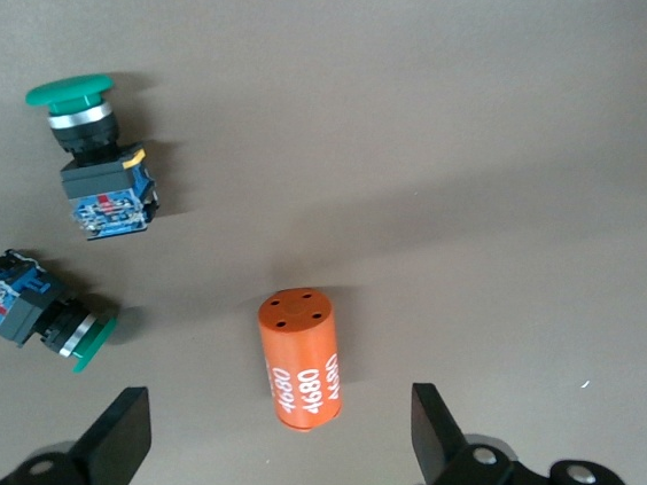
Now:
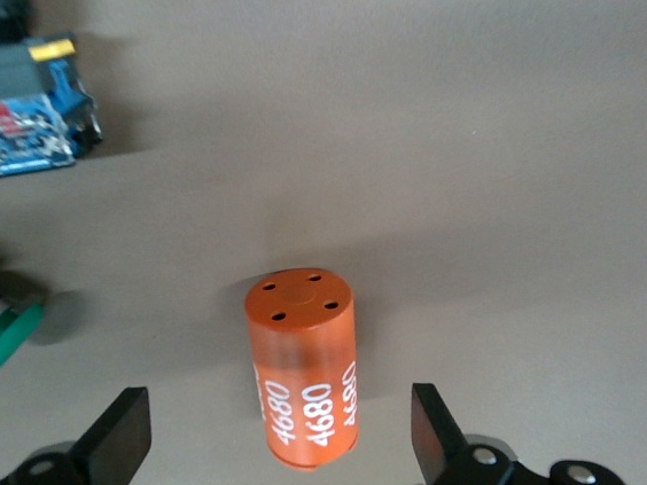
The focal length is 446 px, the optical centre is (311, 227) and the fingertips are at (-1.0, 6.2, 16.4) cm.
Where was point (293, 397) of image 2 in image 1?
[292, 378]
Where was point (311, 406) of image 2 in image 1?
[305, 385]
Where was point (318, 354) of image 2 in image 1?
[309, 349]
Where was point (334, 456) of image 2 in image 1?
[323, 421]
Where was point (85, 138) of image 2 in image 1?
[151, 207]
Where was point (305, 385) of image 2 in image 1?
[300, 370]
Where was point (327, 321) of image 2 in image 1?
[314, 326]
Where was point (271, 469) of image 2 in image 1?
[279, 430]
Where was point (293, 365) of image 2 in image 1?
[291, 356]
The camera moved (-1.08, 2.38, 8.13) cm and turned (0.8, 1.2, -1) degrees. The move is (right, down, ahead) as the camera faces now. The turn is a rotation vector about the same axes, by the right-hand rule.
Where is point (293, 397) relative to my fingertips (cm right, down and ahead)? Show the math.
In image 1: (292, 378)
Lens distortion: small
With the camera's turn undone = (292, 378) rotated by (-0.8, -1.2, 1) degrees = (280, 385)
Disparity in x = 280 - 293 = -13 px
Pixels from centre = 280 - 311 = -31 px
Depth = (focal length × move right - pixels from centre × move ahead) / disparity = (446 × (-1.08) - (-31) × 8.13) / (-13) = (-481.68 - (-252.03)) / (-13) = -229.65 / (-13) = 17.7 cm
Right of the camera = (x - centre x) × depth / focal length = (293 - 311) × 17.7 / 446 = -0.7 cm
Down from the camera = (y - centre y) × depth / focal length = (397 - 227) × 17.7 / 446 = 6.7 cm
From the fingertips = (right, down, depth) - fingertips = (-0.7, 6.7, 17.7) - (-1.0, 6.2, 16.4) = (0.3, 0.5, 1.3) cm
If I closed now, would that point be between the fingertips? maybe
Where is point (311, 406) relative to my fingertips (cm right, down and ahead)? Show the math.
In image 1: (305, 385)
Lens distortion: small
With the camera's turn undone = (305, 385) rotated by (-0.8, -1.2, 1) degrees = (293, 392)
Disparity in x = 293 - 311 = -18 px
Pixels from centre = 293 - 311 = -18 px
Depth = (focal length × move right - pixels from centre × move ahead) / disparity = (446 × (-1.08) - (-18) × 8.13) / (-18) = (-481.68 - (-146.34)) / (-18) = -335.34 / (-18) = 18.6 cm
Right of the camera = (x - centre x) × depth / focal length = (311 - 311) × 18.6 / 446 = 0.0 cm
Down from the camera = (y - centre y) × depth / focal length = (406 - 227) × 18.6 / 446 = 7.5 cm
From the fingertips = (right, down, depth) - fingertips = (0.0, 7.5, 18.6) - (-1.0, 6.2, 16.4) = (1.0, 1.3, 2.2) cm
If I closed now, would that point be between the fingertips? no
